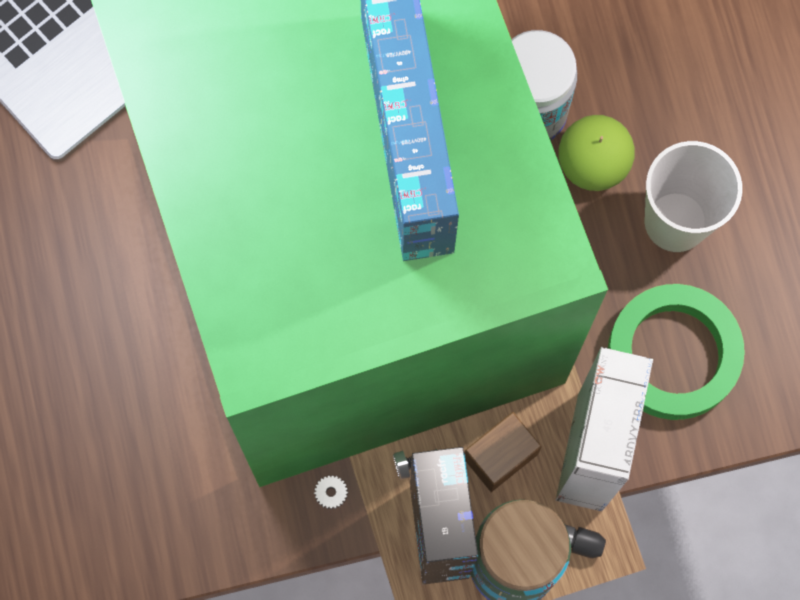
Question: What's farther from the viewpoint: the cup near (690, 195) or the box near (604, 429)?
1. the cup
2. the box
Answer: 1

Question: Now find how far the plug near (586, 542) is from the surface at (481, 14).
1. 3.1 ft
2. 1.5 ft
Answer: 2

Question: Which is nearer in depth, the surface at (513, 314) or the plug near (586, 542)?
1. the plug near (586, 542)
2. the surface at (513, 314)
Answer: 2

Question: Which object lies further away from the lens, the surface at (312, 112) or the surface at (690, 509)?
1. the surface at (312, 112)
2. the surface at (690, 509)
Answer: 2

Question: Based on this photo, what's the distance between the cup near (690, 195) and the surface at (611, 292)?
1. 0.4 ft
2. 0.8 ft
Answer: 1

Question: Distance from the box near (604, 429) to the surface at (312, 112)?
1. 0.3 ft
2. 1.0 ft
3. 0.6 ft
Answer: 2

